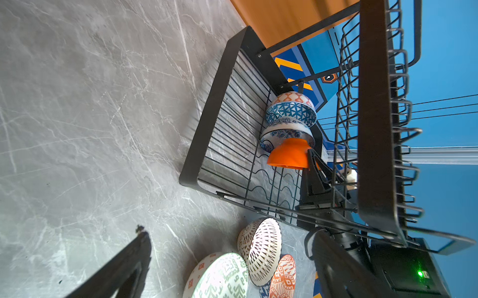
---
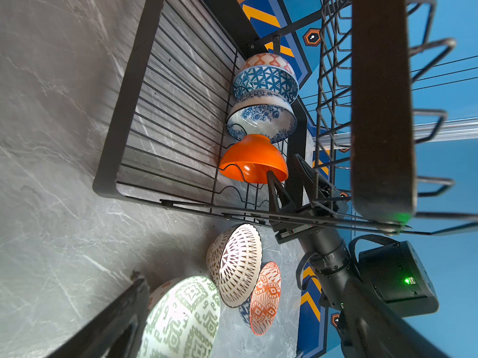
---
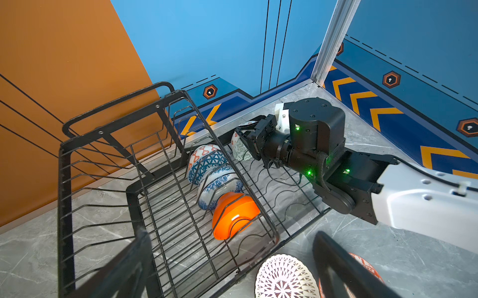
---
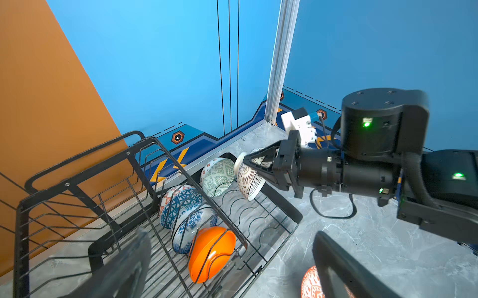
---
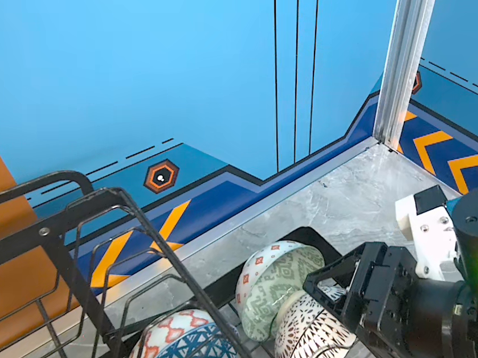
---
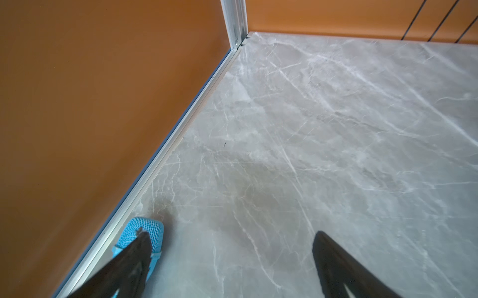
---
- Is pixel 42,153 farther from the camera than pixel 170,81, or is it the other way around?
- Pixel 170,81
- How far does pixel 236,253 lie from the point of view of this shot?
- Around 7.3 in
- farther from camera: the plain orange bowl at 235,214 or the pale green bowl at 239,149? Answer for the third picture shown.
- The pale green bowl
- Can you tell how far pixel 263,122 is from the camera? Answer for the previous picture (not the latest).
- Around 22.8 in
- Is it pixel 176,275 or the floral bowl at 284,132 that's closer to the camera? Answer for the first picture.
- Pixel 176,275
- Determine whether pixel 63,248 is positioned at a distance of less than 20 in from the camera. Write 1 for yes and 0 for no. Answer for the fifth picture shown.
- 1
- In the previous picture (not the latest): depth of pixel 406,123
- Around 28.6 in
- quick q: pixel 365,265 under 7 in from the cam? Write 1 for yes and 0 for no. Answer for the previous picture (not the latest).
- 0
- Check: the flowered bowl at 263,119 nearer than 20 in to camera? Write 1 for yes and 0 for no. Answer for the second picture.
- 1
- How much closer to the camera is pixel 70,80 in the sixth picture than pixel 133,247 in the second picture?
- 1.9 in
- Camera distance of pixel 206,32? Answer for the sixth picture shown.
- Around 14.2 in
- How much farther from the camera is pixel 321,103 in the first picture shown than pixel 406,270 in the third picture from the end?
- 8.2 in
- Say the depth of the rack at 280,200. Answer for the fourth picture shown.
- Around 17.8 in
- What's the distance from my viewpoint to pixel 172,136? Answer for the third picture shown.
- Around 14.2 in
